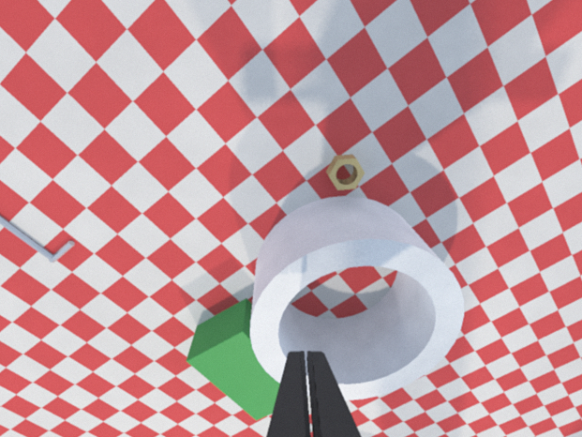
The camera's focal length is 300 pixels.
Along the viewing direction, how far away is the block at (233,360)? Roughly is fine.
7 inches.

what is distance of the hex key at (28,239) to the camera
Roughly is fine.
7 inches.

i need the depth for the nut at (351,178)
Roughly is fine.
6 inches.

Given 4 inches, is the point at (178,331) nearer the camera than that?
No.

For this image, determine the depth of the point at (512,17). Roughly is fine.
5 inches.

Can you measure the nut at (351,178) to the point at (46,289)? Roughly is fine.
8 inches.

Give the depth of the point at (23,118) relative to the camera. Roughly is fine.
6 inches.

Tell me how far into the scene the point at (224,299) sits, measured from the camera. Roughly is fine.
8 inches.

